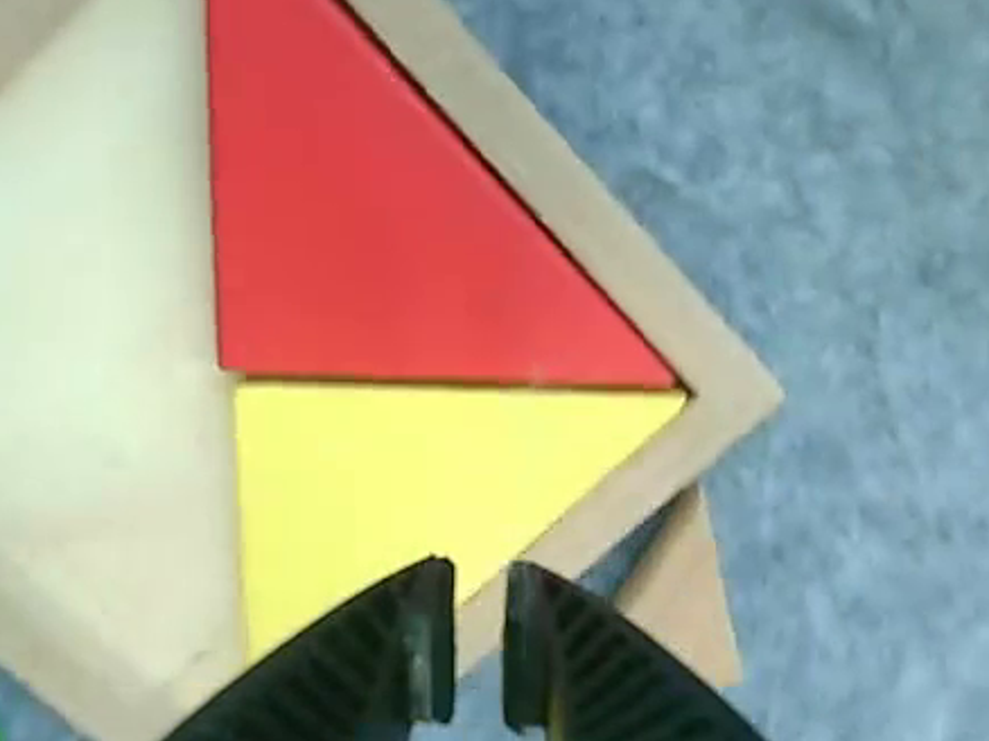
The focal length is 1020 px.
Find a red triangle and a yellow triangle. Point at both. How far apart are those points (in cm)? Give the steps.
Red triangle: pixel (380, 256), depth: about 14.6 cm
Yellow triangle: pixel (366, 477), depth: about 15.2 cm
Offset across the image: about 3.2 cm
Depth offset = 15.2 - 14.6 = 0.6 cm
Total distance = sqrt(offset across the image^2 + depth offset^2) = sqrt(3.2^2 + 0.6^2) = 3.3 cm
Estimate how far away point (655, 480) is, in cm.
15.5
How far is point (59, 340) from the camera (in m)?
0.152
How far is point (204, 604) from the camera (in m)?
0.163
